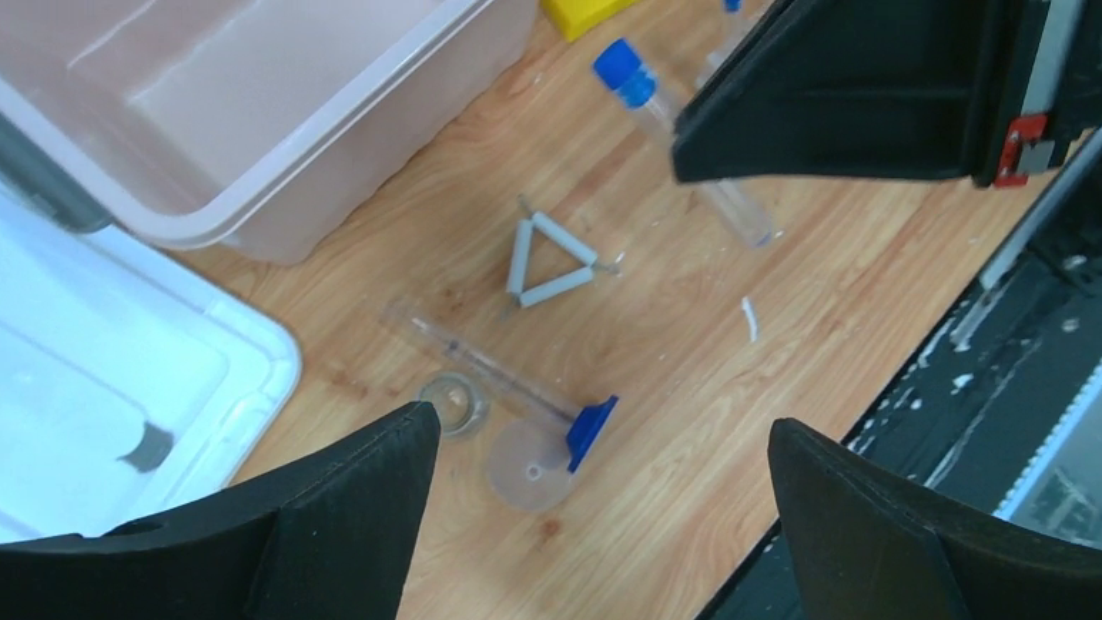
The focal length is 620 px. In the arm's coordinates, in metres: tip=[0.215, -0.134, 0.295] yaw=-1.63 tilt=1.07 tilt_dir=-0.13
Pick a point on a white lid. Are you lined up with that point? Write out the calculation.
White lid: pixel (144, 371)
Spot straight below the gripper: (555, 450)
Error right in the image ≈ -0.269 m
Error up in the image ≈ 0.044 m
Image right, in the arm's axes = (cos(yaw), sin(yaw)) = (cos(-1.63), sin(-1.63)) = (-0.059, -0.998)
Image up, in the arm's axes = (-sin(yaw), cos(yaw)) = (0.998, -0.059)
Move = error right × image right + error up × image up = -0.269 × (-0.059, -0.998) + 0.044 × (0.998, -0.059) = (0.060, 0.266) m
New position = tip + move = (0.215, -0.134) + (0.060, 0.266) = (0.275, 0.132) m
Length of the move = √(0.060² + 0.266²) = 0.273 m
Lined up (within 0.02 m)? 0.273 ≥ 0.02, so no
